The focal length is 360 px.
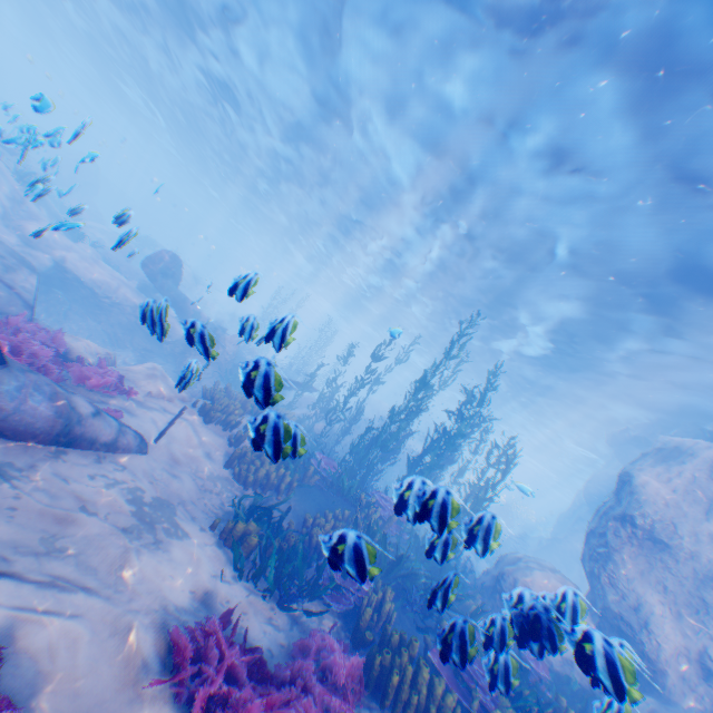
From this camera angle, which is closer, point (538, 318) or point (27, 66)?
point (538, 318)

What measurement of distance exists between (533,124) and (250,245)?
57.1 metres

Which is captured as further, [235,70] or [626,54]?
[235,70]

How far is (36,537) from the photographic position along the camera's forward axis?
167 inches

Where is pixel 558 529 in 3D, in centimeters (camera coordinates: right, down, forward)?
(1776, 1522, 3131)

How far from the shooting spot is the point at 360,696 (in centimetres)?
533

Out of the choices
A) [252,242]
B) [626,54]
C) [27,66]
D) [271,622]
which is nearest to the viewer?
[271,622]

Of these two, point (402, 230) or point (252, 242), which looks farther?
point (252, 242)

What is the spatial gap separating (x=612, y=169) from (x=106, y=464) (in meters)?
13.7

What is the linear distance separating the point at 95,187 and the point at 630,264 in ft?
161

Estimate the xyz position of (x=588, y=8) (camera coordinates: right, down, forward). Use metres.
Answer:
(4.75, -7.12, 7.29)

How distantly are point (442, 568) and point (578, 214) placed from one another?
11.9m

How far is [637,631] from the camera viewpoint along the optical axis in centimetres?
915

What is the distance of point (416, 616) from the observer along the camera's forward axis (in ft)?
26.8

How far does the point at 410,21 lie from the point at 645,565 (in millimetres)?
16825

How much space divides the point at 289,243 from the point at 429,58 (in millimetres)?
32248

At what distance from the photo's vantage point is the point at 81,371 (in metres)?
8.07

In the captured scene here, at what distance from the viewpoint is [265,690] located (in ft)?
13.3

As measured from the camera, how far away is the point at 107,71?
108 ft

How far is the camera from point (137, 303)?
60.6 ft

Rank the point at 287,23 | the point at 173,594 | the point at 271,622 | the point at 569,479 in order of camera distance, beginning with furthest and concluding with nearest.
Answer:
the point at 569,479 → the point at 287,23 → the point at 271,622 → the point at 173,594

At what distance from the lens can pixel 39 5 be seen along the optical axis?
3012 centimetres

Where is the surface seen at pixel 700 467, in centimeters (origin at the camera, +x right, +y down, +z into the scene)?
(1131, 365, 1173)
